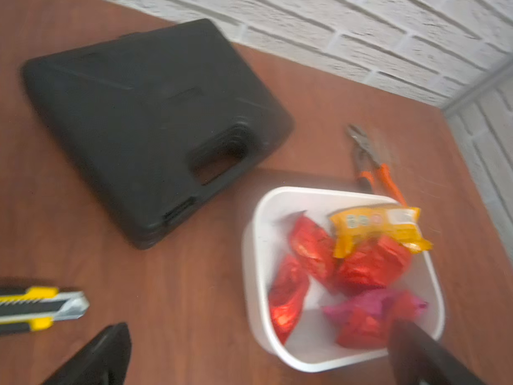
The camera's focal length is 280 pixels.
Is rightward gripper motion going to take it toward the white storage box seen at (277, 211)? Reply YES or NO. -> YES.
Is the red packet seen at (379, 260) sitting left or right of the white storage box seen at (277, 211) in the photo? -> right
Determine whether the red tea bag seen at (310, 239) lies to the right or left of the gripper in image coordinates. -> right
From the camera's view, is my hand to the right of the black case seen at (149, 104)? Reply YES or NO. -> YES.
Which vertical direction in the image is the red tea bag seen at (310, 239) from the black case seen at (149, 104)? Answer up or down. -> down
